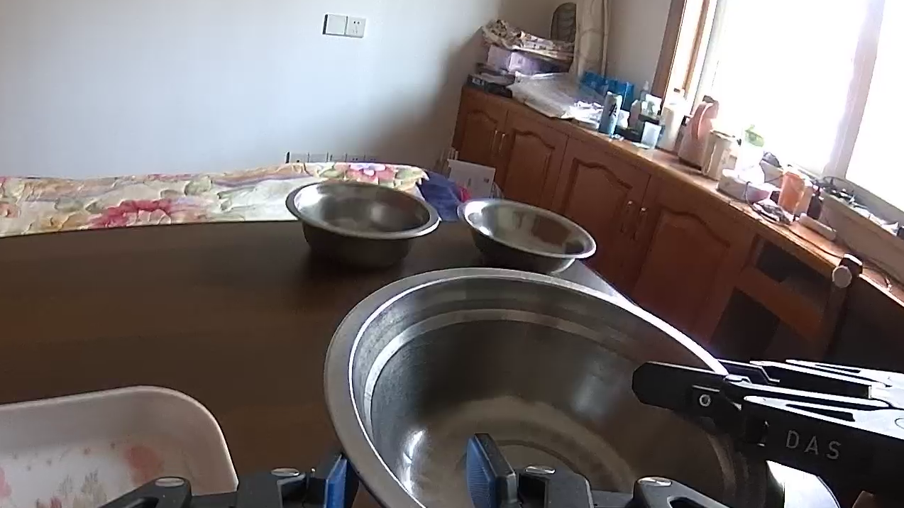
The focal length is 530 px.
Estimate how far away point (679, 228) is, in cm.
133.4
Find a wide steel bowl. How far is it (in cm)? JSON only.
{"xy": [530, 360], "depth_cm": 23.2}
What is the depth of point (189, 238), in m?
0.436
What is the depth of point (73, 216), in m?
1.008
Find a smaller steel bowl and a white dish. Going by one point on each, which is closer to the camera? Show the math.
Smaller steel bowl: at (333, 206), depth ≈ 47.9 cm
White dish: at (6, 475), depth ≈ 18.0 cm
Compare the depths: 18.0 < 47.9
Closer: white dish
